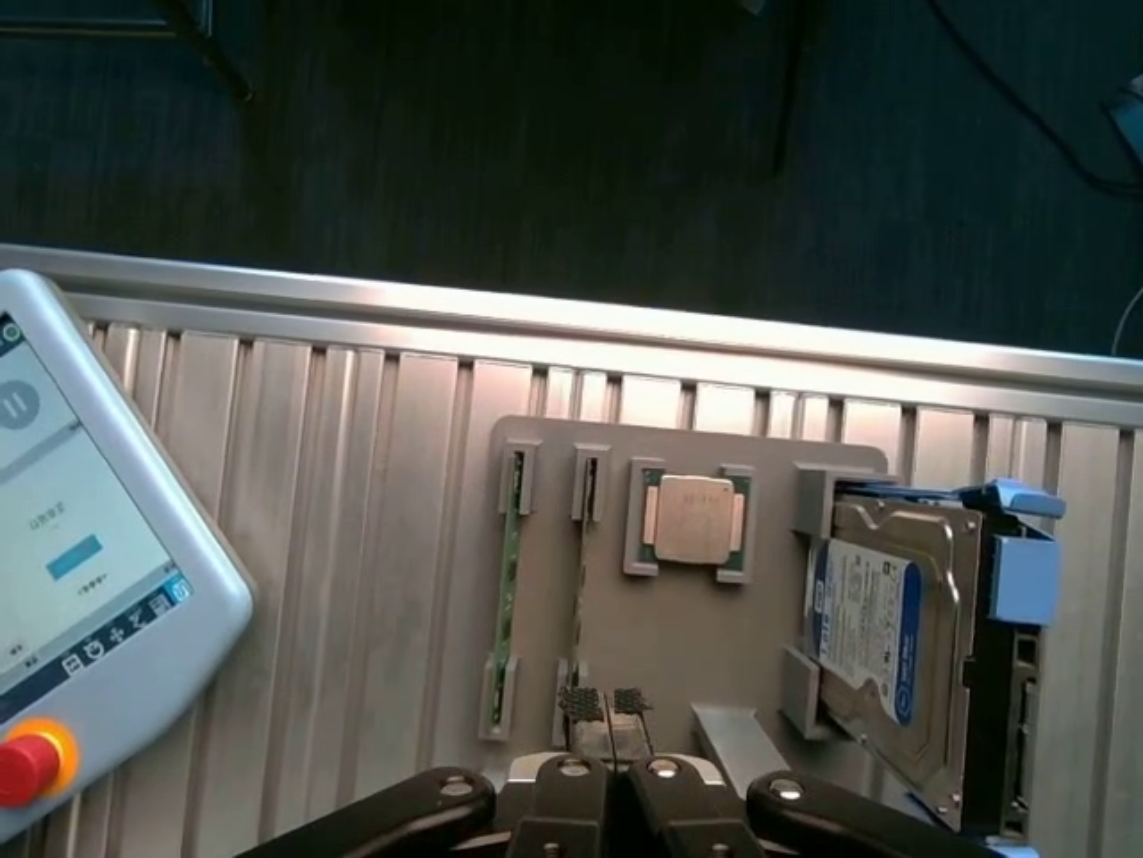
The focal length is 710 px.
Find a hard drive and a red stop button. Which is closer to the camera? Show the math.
Hard drive: at (926, 680), depth ≈ 24.0 cm
Red stop button: at (29, 758), depth ≈ 31.3 cm
Comparison: 24.0 < 31.3
Closer: hard drive
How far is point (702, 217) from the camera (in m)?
1.23
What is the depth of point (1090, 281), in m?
1.24
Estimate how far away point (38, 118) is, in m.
1.23
